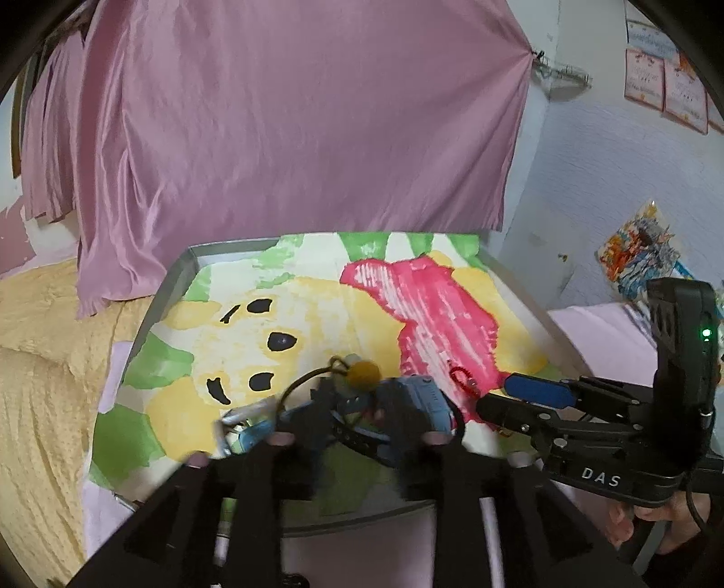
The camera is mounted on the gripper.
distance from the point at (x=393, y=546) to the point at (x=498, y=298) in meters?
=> 0.272 m
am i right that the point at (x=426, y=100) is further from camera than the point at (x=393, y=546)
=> Yep
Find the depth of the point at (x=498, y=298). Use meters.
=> 0.292 m
